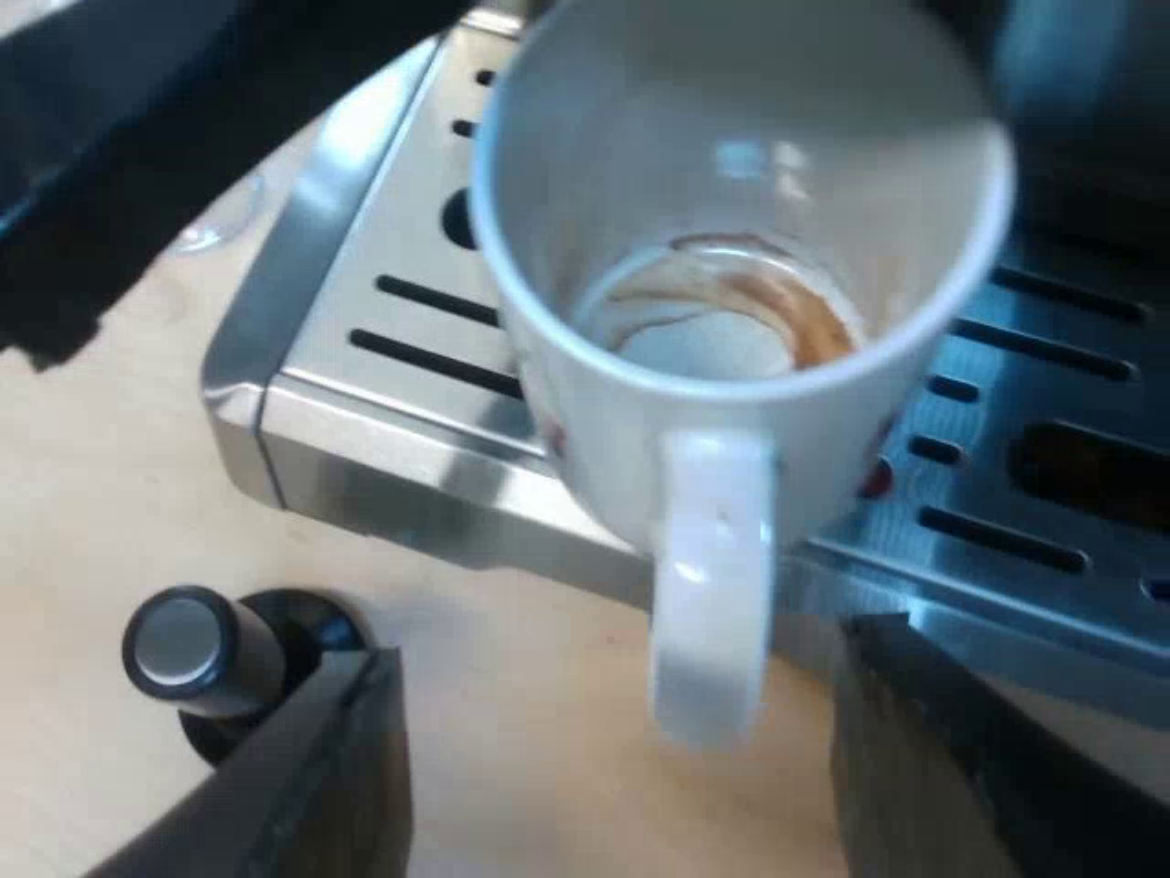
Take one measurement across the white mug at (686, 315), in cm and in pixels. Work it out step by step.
Real span ≈ 7.4 cm
Edge pixels: (472, 203), (888, 421)
Span in the image = √((888 − 472)² + (421 − 203)²) = 470 px
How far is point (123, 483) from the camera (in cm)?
31.9
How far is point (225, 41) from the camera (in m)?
0.121
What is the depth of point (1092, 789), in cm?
8.2
